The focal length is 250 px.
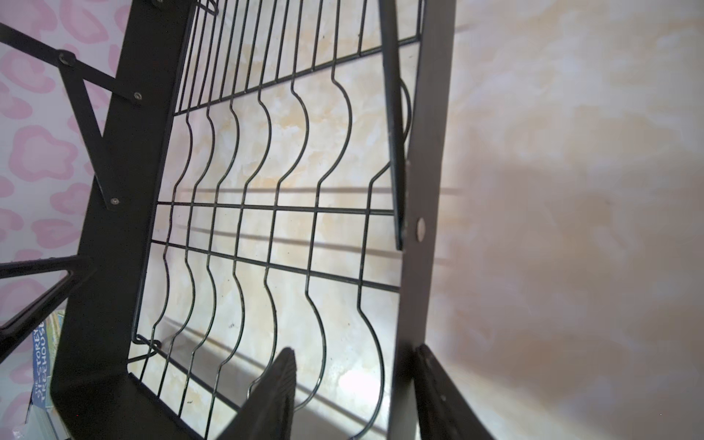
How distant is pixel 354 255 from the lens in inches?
6.26

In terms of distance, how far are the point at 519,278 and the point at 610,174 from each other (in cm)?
5.5

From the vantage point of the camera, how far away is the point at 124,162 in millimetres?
233

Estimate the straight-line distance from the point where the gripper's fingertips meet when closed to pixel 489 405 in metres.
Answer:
0.077

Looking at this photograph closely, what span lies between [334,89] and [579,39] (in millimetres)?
135

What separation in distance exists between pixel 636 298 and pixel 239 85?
31.0cm

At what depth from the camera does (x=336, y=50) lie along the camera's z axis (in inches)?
7.17

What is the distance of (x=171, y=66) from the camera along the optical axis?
258 millimetres

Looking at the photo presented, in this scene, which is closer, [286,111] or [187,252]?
[286,111]

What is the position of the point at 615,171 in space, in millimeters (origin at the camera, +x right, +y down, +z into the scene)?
(113, -20, 105)

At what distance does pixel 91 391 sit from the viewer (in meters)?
0.211

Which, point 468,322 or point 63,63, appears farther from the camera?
point 63,63

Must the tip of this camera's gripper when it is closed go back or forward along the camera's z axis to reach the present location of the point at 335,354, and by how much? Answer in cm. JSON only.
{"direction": "forward", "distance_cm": 6.4}

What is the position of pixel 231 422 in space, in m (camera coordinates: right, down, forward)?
(-0.030, 0.048, 0.063)

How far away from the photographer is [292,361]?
3.57 inches

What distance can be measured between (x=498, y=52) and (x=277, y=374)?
176 mm

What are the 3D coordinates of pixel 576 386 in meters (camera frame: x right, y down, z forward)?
(0.094, 0.064, 0.102)

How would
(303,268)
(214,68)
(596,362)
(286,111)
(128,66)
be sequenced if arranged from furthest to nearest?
(214,68), (128,66), (286,111), (303,268), (596,362)

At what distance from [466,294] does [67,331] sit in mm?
316

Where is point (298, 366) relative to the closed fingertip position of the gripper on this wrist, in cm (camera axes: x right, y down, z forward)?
(-3.5, 4.4, 7.7)

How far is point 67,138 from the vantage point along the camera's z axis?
45.7 cm

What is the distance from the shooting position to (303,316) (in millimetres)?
174

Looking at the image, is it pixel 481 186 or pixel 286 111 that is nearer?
pixel 481 186

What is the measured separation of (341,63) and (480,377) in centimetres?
19.9

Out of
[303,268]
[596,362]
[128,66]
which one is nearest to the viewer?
[596,362]

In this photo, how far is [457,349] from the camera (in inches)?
4.94

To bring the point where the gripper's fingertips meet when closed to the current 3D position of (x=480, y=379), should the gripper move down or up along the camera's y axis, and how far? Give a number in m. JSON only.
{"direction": "down", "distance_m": 0.021}
